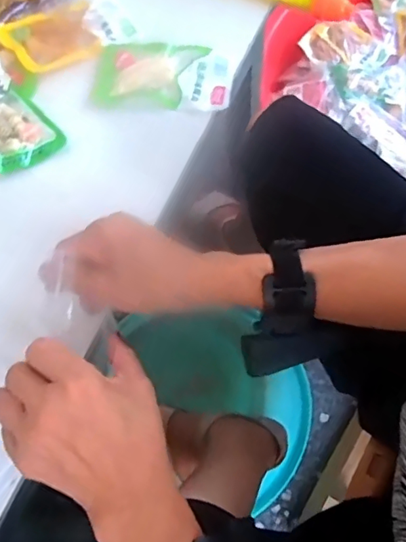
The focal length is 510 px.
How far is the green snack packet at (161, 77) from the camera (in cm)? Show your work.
Opposite edges: (95, 73), (231, 79)
Real size ~ 14.0 cm
Size in pixels = sqrt((231 - 95)**2 + (79 - 73)**2) = 136 px
Distance = focal length * real size / size in pixels = 510 * 14.0 / 136 = 52.5 cm
